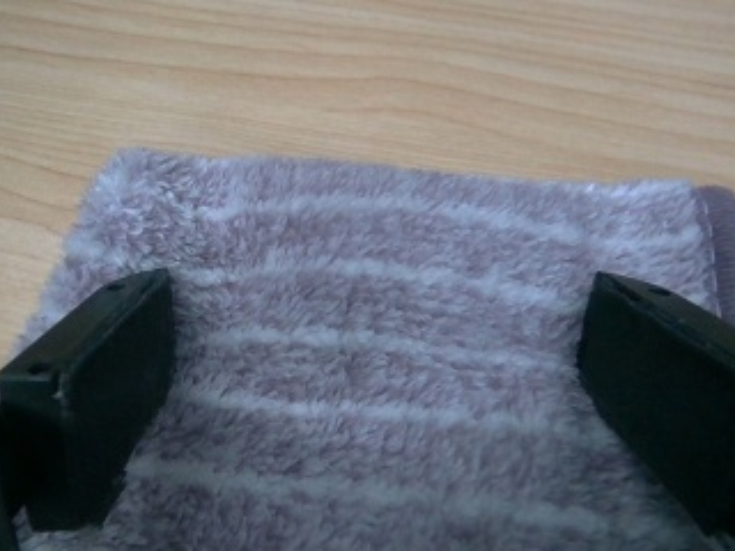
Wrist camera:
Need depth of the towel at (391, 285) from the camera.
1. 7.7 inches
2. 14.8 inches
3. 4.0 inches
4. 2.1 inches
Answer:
3
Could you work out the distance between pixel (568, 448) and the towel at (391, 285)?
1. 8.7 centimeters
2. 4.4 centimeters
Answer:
2
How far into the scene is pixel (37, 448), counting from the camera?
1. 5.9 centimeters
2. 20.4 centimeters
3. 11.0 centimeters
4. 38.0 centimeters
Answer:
1
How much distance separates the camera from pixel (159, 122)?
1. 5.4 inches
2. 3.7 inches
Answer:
1
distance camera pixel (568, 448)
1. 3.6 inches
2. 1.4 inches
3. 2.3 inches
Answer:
1
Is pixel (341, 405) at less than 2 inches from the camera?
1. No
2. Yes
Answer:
1
